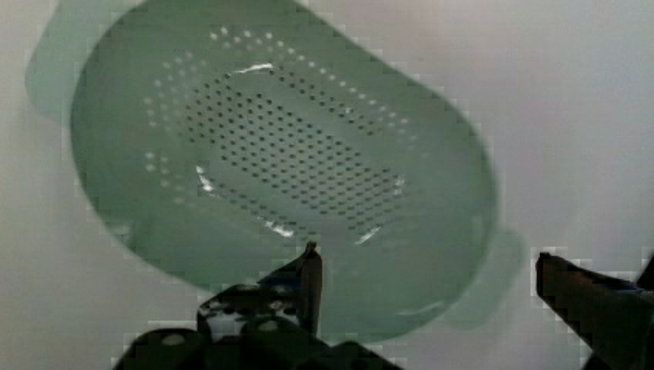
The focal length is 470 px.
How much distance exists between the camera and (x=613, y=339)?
13.2 cm

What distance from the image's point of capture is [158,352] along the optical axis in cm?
9.0

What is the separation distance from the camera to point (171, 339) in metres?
0.093

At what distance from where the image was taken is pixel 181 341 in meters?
0.093

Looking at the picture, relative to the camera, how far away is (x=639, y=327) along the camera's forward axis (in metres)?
0.121

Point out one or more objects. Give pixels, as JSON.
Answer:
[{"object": "strainer", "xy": [278, 162]}]

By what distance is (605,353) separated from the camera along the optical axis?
0.136 metres

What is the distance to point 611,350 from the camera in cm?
13.2
